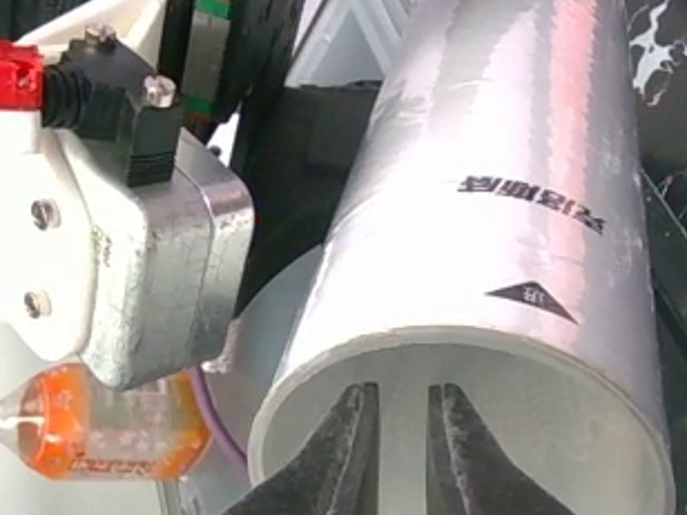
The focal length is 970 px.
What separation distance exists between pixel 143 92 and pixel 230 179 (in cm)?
2.3

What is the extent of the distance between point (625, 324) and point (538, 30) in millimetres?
97

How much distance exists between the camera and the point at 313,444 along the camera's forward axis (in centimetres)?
11.5

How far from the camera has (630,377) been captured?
137 mm

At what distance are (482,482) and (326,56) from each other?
27.32 inches

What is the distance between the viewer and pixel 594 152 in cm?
18.5

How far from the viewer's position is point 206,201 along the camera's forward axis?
16.5cm

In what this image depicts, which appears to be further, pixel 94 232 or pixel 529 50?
pixel 529 50

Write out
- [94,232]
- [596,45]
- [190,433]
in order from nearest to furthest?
1. [94,232]
2. [596,45]
3. [190,433]

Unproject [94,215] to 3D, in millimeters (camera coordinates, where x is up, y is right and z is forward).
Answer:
(7, -41, 165)

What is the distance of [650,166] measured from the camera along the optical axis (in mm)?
465

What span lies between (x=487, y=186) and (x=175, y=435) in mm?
713

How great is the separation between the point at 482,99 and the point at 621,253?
47 mm

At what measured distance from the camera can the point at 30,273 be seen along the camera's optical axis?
176 mm

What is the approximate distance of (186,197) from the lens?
0.537ft

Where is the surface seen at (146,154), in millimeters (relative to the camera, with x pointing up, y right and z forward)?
(16, -31, 158)

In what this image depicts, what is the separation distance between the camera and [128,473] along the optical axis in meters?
0.845

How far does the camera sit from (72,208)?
0.164 m

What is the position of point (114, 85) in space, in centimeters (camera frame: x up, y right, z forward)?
(2.7, -3.5, 15.4)

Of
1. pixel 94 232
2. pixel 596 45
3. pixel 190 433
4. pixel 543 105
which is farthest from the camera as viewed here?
pixel 190 433

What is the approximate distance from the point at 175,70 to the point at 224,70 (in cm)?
1.0

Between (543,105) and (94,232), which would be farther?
(543,105)
